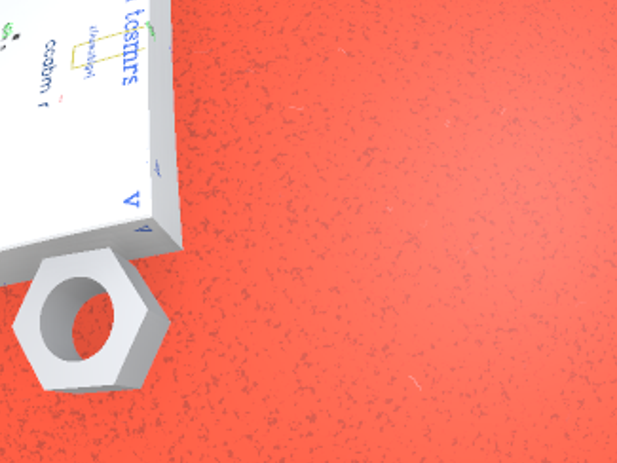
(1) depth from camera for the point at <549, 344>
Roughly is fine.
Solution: Somewhere near 145 mm.
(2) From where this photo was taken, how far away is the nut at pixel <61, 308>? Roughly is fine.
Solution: Somewhere near 147 mm.
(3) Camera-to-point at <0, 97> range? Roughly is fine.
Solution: Roughly 152 mm.
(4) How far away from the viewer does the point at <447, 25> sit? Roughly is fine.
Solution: That's 186 mm.
